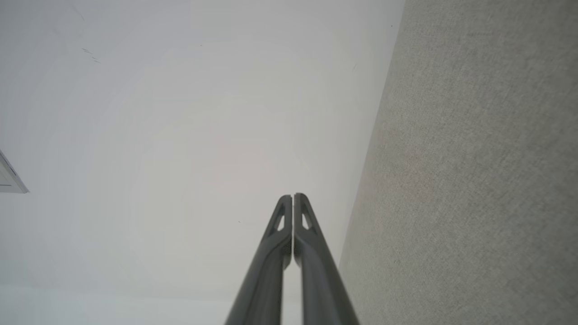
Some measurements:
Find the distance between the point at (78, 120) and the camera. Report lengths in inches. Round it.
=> 19 inches
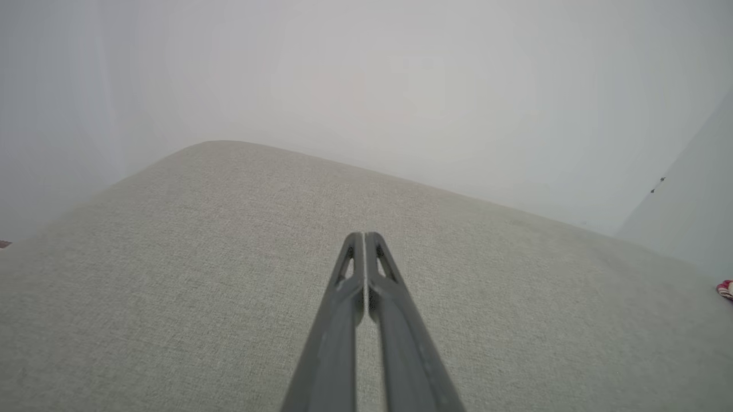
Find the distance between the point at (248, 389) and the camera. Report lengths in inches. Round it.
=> 7 inches
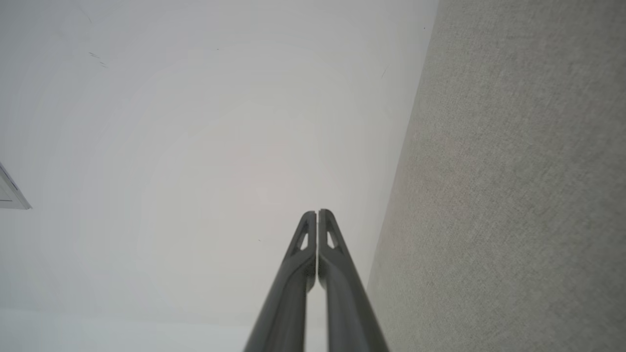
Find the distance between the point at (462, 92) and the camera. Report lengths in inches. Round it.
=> 9 inches
